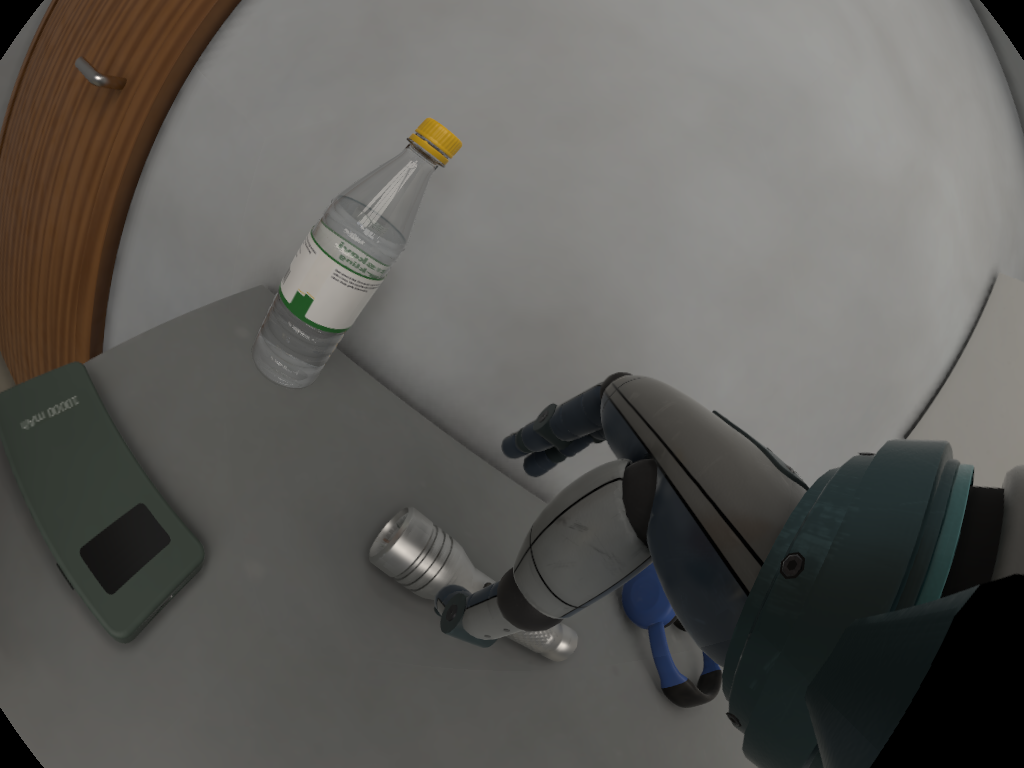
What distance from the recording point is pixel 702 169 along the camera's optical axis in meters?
0.271

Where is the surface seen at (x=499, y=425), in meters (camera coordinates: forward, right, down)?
(0.383, -0.013, 0.044)

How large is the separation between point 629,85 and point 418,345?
1.059ft

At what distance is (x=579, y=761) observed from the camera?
15.4 cm

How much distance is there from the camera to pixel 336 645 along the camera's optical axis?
0.455 feet

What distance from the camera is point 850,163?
244 mm

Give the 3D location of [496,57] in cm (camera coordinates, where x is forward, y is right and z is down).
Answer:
(23.2, -1.4, -28.9)

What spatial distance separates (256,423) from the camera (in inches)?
7.93

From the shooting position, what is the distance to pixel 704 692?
0.270 meters

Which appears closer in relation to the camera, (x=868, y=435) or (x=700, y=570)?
(x=700, y=570)

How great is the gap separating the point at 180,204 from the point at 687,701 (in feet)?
2.583

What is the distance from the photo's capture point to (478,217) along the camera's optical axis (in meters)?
0.297

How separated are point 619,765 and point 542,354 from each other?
0.379 metres

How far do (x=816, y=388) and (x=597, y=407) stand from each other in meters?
0.440

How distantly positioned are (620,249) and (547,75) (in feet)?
0.581

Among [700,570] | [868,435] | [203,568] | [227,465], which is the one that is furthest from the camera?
[868,435]

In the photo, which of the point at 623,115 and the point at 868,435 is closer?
the point at 623,115

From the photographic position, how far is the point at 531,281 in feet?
1.054

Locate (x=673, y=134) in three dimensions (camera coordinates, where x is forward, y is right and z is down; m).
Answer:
(0.259, 0.149, -0.230)

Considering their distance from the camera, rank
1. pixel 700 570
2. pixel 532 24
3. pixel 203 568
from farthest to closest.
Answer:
pixel 532 24 → pixel 203 568 → pixel 700 570

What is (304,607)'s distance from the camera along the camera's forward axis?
143 mm

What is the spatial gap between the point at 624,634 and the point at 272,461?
36.5cm
